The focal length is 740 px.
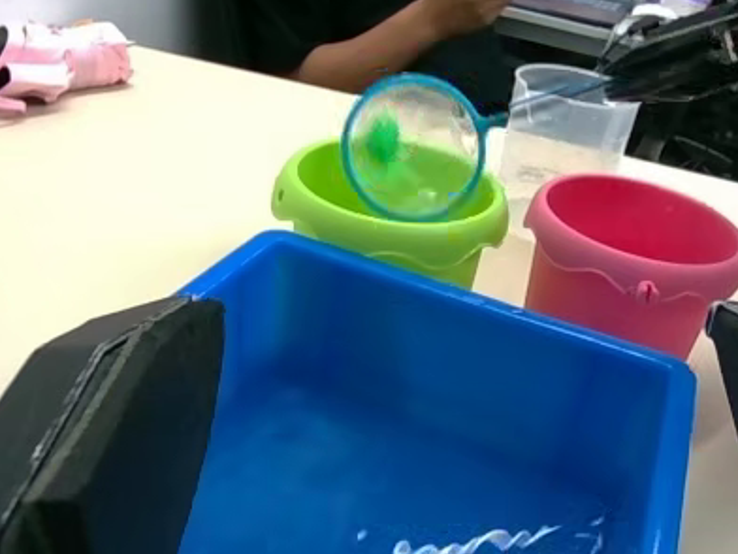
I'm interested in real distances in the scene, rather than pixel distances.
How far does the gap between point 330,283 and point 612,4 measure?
4.166ft

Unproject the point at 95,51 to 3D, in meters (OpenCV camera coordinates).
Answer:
(-0.251, -0.207, 0.707)

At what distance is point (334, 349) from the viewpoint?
350 millimetres

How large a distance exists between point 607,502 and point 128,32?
85.2 cm

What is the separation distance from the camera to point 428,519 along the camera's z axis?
29.6cm

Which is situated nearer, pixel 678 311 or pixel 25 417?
pixel 25 417

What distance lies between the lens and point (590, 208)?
390 mm

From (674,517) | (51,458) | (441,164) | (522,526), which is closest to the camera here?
(51,458)

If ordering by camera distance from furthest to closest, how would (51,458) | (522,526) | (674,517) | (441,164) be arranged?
(441,164), (522,526), (674,517), (51,458)

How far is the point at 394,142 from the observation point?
0.381m

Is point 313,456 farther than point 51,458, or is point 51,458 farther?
point 313,456

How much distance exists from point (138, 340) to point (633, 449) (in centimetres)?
26.0

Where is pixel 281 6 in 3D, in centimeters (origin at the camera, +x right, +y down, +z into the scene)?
(-11.9, -36.8, 102.5)

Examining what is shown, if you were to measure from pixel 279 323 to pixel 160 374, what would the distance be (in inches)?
10.93

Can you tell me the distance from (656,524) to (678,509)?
0.036 ft

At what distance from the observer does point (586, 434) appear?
0.304 metres

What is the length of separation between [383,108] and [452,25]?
0.666 m

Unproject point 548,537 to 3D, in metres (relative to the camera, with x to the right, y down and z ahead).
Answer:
(0.072, 0.105, 0.291)

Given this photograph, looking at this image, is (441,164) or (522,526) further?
(441,164)

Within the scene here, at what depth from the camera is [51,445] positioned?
0.210ft

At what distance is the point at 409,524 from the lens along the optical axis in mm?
293

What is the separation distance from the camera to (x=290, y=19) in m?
1.031

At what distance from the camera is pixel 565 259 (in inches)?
13.90
